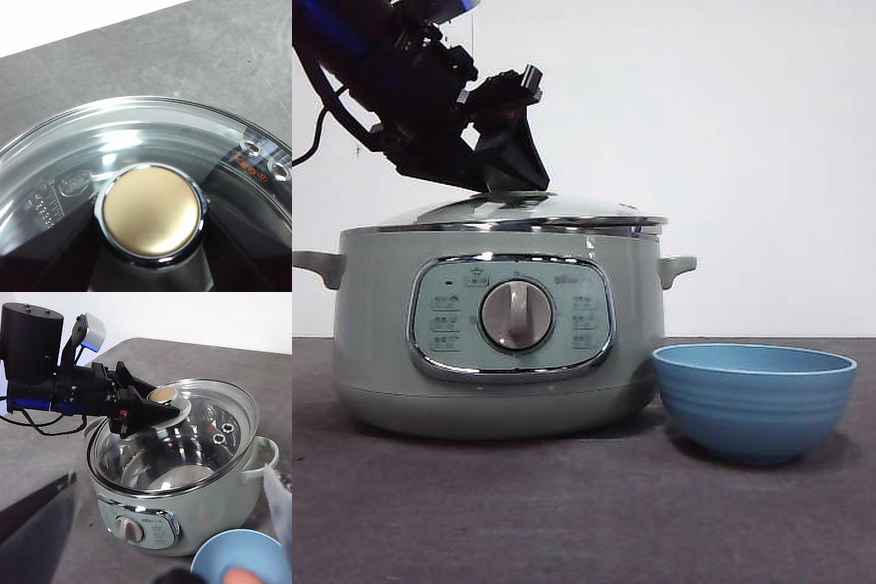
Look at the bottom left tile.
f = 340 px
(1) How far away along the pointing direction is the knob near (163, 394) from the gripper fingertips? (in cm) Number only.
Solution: 31.5
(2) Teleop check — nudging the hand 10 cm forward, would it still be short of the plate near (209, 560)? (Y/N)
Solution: Y
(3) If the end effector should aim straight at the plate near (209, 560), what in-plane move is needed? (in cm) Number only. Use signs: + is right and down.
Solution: 4.4, 24.5
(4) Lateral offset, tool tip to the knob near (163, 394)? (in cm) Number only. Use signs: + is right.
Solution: -1.4
